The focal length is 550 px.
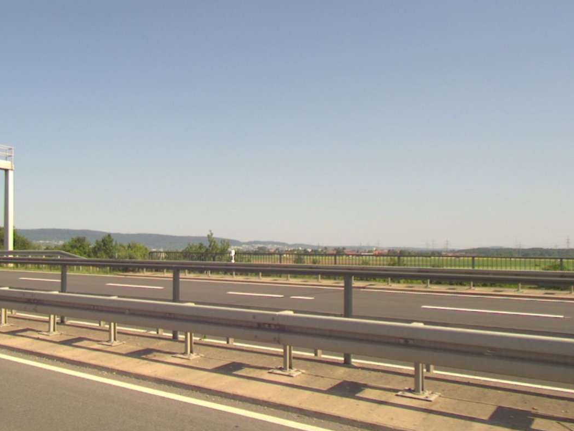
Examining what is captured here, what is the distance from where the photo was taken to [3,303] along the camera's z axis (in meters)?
7.62

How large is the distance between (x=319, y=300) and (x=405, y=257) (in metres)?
5.61

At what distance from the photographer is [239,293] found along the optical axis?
18278mm

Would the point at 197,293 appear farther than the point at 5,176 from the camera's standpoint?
No

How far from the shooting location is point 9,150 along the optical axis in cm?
3406

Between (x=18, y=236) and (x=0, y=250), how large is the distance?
1616 mm

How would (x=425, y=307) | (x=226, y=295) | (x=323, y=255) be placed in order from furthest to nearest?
(x=323, y=255) > (x=226, y=295) > (x=425, y=307)

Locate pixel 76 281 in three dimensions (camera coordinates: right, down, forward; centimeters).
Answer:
(-939, 285, 2326)

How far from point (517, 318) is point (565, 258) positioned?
6.36 metres

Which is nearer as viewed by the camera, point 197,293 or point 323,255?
point 197,293

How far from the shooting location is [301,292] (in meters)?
18.8

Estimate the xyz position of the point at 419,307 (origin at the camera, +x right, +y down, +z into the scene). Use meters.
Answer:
(3.28, 2.27, 14.74)

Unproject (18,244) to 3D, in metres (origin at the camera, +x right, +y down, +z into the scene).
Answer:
(-19.95, 2.12, 38.12)

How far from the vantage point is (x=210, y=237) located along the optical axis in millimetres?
32687

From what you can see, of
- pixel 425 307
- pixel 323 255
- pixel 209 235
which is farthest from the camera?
pixel 209 235

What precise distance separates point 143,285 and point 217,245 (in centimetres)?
1204

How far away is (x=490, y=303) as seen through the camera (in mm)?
15964

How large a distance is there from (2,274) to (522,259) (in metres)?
19.9

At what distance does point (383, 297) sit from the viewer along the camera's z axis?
1748 cm

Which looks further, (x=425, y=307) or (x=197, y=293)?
(x=197, y=293)

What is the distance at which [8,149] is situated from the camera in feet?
111

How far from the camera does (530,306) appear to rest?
15365 mm

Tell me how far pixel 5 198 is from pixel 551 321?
1251 inches
